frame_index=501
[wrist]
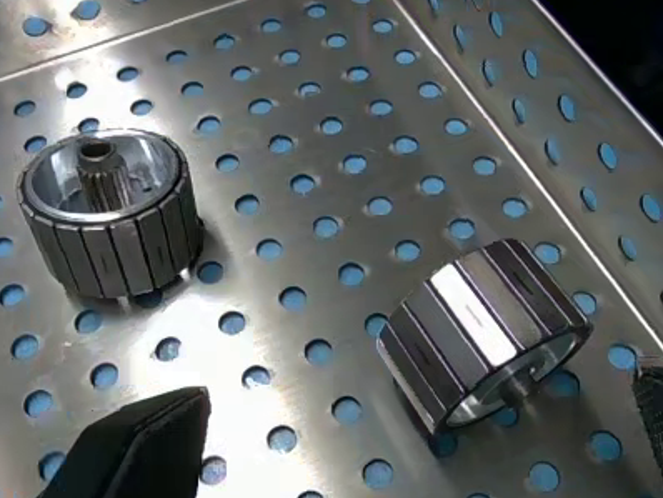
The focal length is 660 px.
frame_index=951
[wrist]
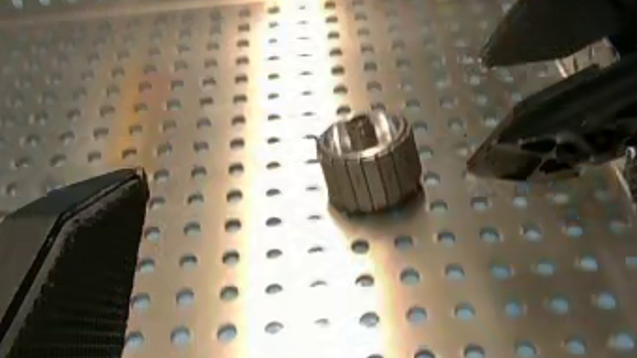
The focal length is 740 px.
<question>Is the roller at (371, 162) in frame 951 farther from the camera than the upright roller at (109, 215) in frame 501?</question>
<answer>yes</answer>
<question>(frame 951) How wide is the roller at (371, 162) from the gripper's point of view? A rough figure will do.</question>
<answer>3 centimetres</answer>
